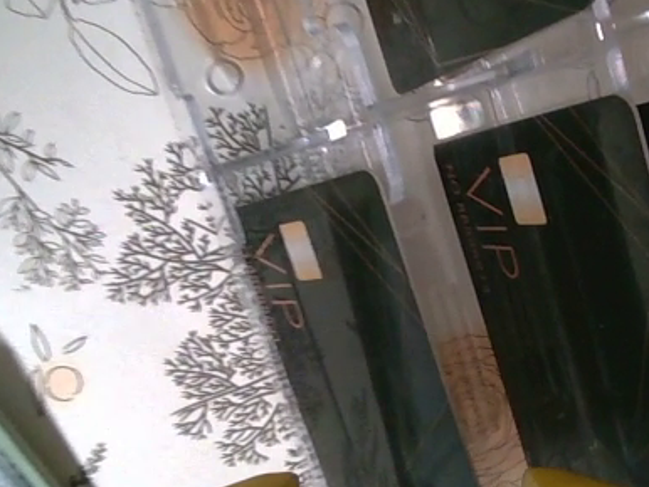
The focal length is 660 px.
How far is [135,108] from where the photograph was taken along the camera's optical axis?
0.461 feet

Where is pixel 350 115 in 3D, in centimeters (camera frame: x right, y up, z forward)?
(0.6, 2.8, 14.3)

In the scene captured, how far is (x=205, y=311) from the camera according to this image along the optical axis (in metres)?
0.145

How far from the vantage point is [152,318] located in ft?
0.474

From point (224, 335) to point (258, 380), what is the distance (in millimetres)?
13

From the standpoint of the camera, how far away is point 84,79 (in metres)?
0.139

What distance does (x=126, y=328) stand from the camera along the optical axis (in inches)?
5.68

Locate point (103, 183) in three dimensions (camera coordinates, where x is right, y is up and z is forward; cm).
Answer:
(-4.5, 1.2, 14.1)

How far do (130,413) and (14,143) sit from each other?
0.061 metres

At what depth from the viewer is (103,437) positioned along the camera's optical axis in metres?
0.146

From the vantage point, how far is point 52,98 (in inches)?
5.48

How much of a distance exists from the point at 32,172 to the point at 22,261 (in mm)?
18

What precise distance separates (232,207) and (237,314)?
23mm

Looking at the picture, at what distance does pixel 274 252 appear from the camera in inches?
5.02
